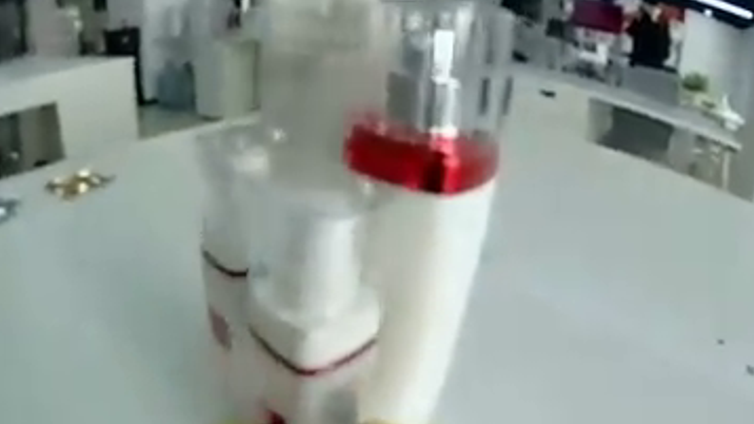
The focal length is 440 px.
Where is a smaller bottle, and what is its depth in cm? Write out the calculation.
Pixel: (310, 298)
Opposite edges: (253, 344), (373, 344)
Span in the image = 373 - 253 = 120 px
True span ≈ 3.0 cm
Depth = focal length × true span / span in the image = 440 × 3.0 / 120 = 11.0 cm
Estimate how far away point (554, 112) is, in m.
1.794
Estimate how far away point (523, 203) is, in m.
0.406
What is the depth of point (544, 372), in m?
0.202
